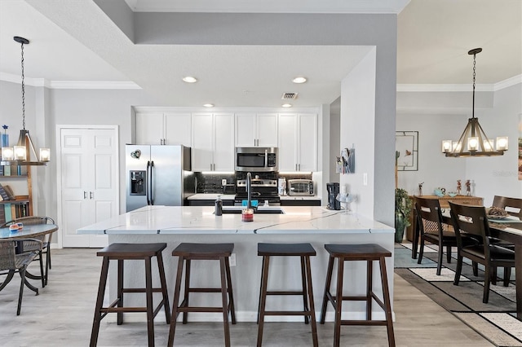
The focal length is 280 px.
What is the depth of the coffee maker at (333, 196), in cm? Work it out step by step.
Edges: (333, 182), (334, 210)
Physical size ≈ 29.8 cm
Size in pixels = sqrt((334 - 333)^2 + (210 - 182)^2) = 28 px
Distance = focal length * physical size / size in pixels = 280 * 29.8 / 28 = 298.0 cm
